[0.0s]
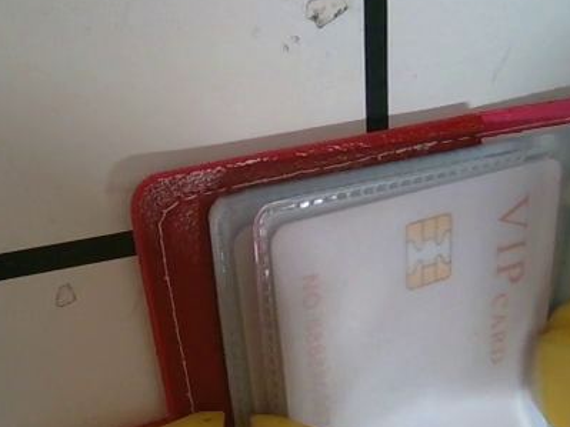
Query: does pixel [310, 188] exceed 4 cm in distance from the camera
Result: yes
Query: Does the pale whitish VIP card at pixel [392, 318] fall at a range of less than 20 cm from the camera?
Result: yes
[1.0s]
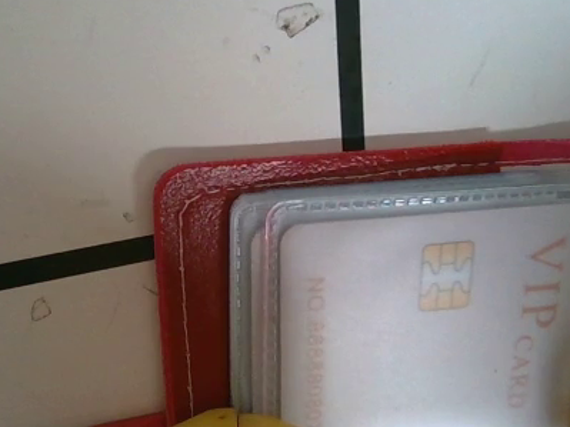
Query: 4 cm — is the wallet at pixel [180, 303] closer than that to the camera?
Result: no
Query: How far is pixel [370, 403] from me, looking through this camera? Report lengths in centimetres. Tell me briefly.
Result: About 9.2 cm.
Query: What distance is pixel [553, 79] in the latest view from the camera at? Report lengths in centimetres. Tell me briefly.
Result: Somewhere near 10.2 cm.
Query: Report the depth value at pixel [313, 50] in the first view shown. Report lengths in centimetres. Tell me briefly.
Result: Somewhere near 8.5 cm.
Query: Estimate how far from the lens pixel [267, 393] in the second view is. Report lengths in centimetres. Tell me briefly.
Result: Pixel [267, 393] in the second view sits about 8.9 cm away.
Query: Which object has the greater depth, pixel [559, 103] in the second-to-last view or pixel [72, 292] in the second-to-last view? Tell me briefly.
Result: Pixel [559, 103] in the second-to-last view, it's more distant.
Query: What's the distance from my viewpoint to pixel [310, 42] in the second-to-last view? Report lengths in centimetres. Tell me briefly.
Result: I'd say 8.4 cm.
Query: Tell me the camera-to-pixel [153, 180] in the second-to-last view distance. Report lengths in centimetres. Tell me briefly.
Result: Somewhere near 8.0 cm.
